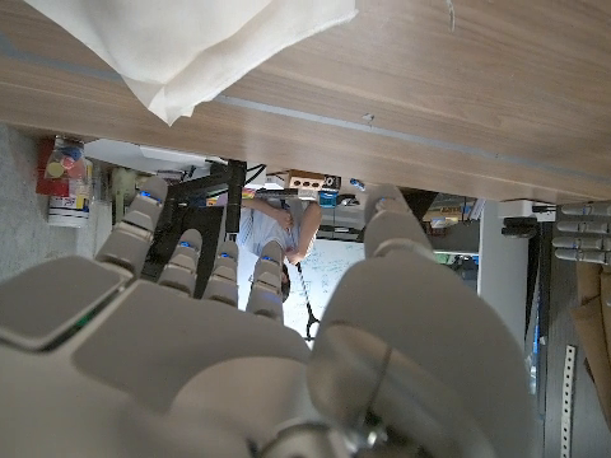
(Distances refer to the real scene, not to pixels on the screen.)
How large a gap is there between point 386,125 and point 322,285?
1910 mm

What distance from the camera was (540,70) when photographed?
0.974 ft

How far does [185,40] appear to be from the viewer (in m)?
0.20

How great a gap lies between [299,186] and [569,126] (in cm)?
54.7

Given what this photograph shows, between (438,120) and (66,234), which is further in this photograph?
(66,234)

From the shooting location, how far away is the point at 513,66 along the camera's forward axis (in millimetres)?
291

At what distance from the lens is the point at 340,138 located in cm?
47.7

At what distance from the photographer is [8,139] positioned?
0.63 metres

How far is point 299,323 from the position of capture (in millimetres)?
2196

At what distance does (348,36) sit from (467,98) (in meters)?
0.18

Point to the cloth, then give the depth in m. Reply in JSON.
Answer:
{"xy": [185, 46], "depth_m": 0.204}

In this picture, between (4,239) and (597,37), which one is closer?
(597,37)

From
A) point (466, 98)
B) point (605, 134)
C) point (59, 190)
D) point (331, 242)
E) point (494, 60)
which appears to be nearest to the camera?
point (494, 60)

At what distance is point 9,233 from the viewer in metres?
0.66

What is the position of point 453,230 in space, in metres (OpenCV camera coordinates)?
(1.277, 0.019, 2.634)

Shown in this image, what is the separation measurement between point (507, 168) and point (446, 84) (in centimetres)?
38.5

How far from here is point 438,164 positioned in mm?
608

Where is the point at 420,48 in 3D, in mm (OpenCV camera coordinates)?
(101, -149, 271)
